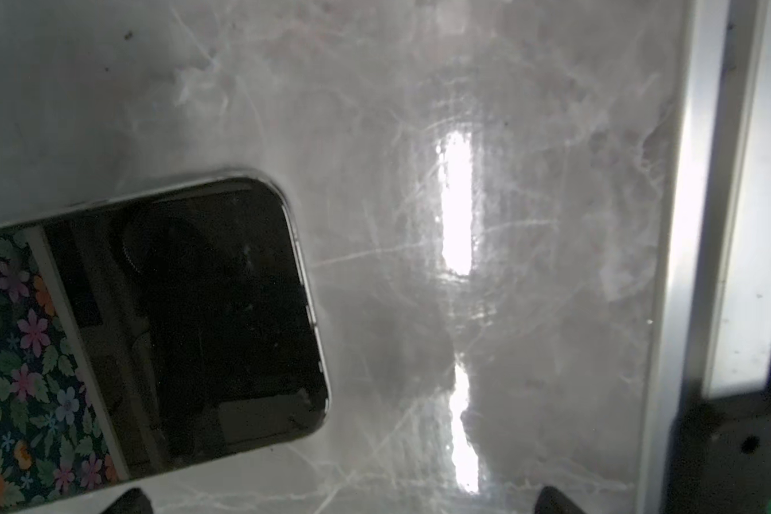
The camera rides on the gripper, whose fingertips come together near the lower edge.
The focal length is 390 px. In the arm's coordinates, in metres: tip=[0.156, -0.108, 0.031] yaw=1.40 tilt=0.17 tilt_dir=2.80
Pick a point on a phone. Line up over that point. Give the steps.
Phone: at (30, 365)
Going straight down, the gripper lands at: (331, 430)
Error right in the picture: about -0.076 m
Error up in the picture: about 0.029 m
Picture right, in the arm's axes = (cos(yaw), sin(yaw)) = (cos(1.40), sin(1.40)) = (0.170, 0.985)
Picture up, in the arm's axes = (-sin(yaw), cos(yaw)) = (-0.985, 0.170)
Move = error right * picture right + error up * picture up = -0.076 * (0.170, 0.985) + 0.029 * (-0.985, 0.170) = (-0.041, -0.070) m
Target = tip + move = (0.156, -0.108) + (-0.041, -0.070) = (0.115, -0.178) m
Distance to move = sqrt((-0.041)^2 + (-0.070)^2) = 0.081 m
Lined up to begin with (within 0.02 m)? 0.081 >= 0.02, so no
